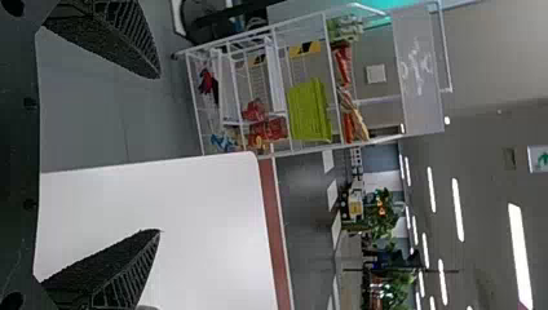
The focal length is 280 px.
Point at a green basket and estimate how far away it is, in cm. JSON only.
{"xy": [309, 111], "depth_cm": 152.2}
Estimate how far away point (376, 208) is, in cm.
904.0
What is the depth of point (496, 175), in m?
3.824
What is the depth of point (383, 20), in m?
1.976
